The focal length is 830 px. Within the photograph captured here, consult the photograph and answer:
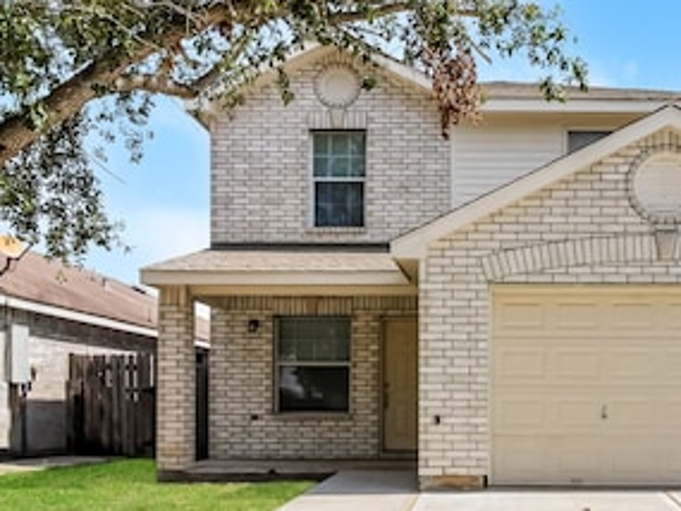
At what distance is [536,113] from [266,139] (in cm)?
447

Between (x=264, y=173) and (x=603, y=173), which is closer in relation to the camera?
(x=603, y=173)

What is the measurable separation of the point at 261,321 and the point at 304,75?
4175mm

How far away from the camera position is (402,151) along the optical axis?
13851 millimetres

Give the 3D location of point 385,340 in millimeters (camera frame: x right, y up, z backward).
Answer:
(742, -1356, -13244)

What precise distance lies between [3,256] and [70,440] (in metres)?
3.99

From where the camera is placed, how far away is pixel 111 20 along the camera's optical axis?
7787 millimetres

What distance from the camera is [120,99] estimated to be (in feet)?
35.3

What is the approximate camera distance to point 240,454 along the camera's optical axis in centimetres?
1357

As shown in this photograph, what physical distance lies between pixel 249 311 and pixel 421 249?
4510 millimetres

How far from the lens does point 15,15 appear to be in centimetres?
781

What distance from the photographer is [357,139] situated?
1413cm

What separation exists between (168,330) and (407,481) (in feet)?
13.5

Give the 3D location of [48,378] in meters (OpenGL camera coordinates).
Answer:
(-5.70, -2.50, -17.84)

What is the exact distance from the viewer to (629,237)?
941 cm

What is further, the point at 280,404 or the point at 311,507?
the point at 280,404

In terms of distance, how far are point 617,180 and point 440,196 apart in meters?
4.44

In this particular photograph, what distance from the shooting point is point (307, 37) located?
26.2ft

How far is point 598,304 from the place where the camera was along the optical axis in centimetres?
969

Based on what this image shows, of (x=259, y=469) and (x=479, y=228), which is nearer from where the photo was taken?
(x=479, y=228)

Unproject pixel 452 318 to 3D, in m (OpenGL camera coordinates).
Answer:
(1.34, -0.76, -9.79)
